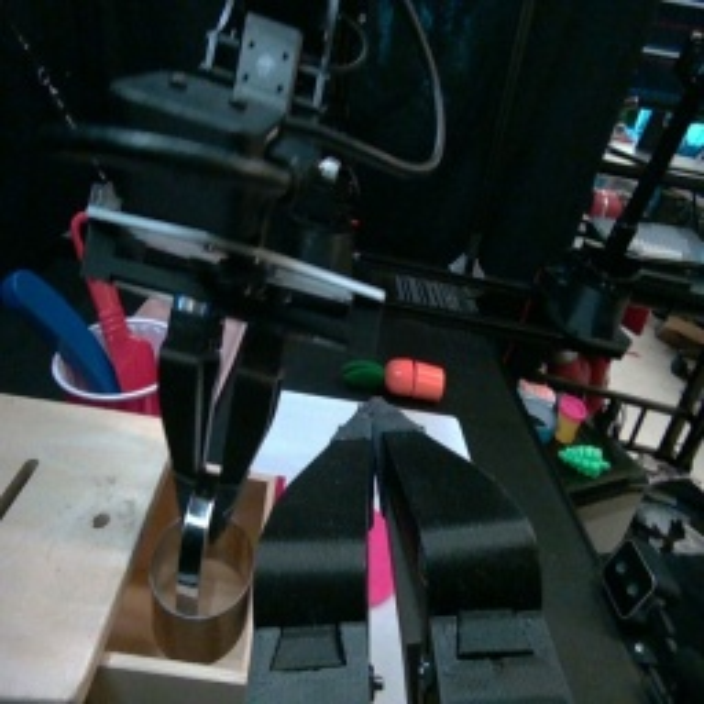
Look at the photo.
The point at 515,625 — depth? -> ~6.9 cm
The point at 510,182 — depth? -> ~75.2 cm
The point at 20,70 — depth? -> ~55.1 cm
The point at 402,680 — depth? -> ~28.3 cm
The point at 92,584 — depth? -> ~18.9 cm
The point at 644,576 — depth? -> ~33.3 cm
